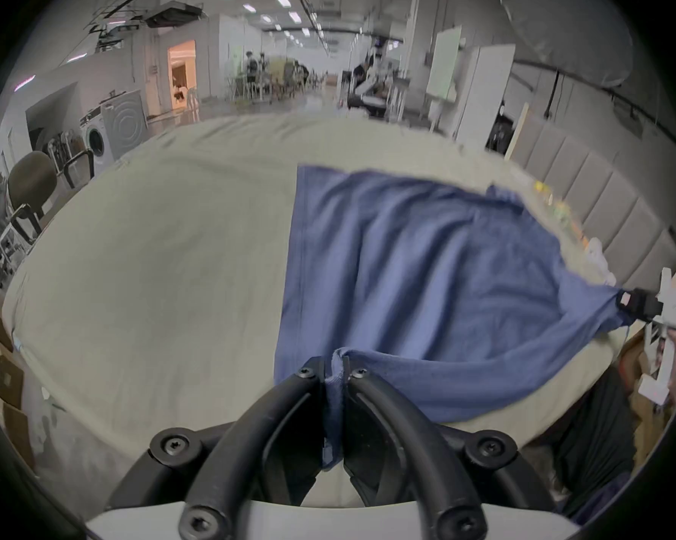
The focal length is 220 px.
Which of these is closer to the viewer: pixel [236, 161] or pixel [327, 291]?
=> pixel [327, 291]
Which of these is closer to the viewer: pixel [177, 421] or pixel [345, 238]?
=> pixel [177, 421]
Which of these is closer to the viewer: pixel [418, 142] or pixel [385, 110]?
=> pixel [418, 142]
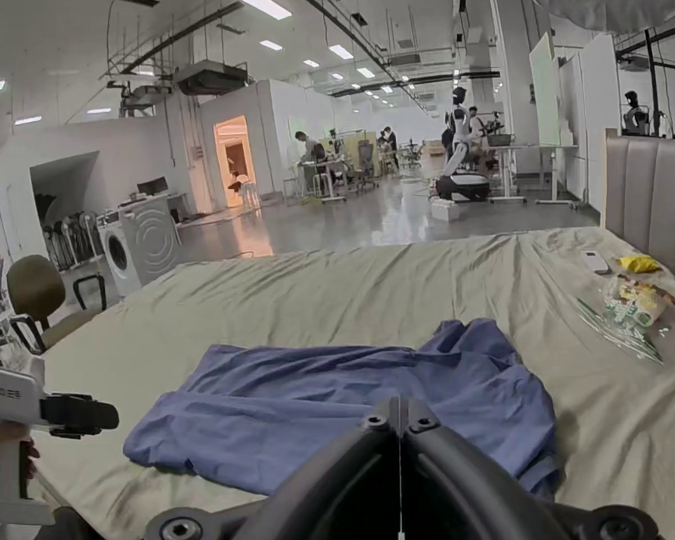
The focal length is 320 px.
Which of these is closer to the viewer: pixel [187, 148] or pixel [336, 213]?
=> pixel [336, 213]
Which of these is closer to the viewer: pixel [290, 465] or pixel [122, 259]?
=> pixel [290, 465]
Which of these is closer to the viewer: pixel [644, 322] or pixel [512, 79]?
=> pixel [644, 322]
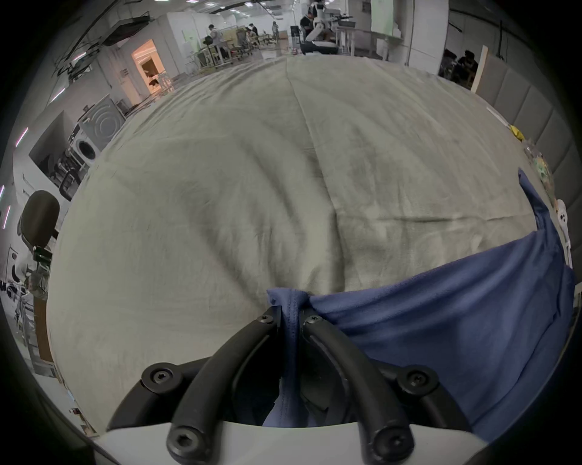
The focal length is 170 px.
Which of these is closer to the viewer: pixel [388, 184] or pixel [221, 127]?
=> pixel [388, 184]
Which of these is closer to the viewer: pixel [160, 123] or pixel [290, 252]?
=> pixel [290, 252]
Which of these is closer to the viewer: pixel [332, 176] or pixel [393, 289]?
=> pixel [393, 289]
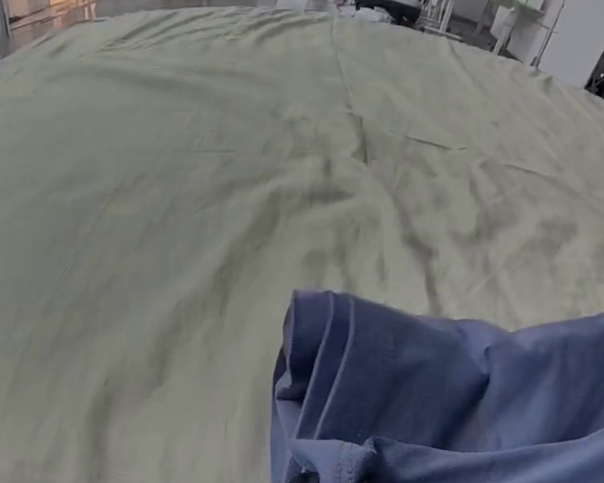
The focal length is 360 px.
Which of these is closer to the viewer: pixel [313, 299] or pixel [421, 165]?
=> pixel [313, 299]
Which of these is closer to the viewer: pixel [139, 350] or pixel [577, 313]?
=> pixel [139, 350]
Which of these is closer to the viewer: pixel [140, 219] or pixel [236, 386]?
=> pixel [236, 386]
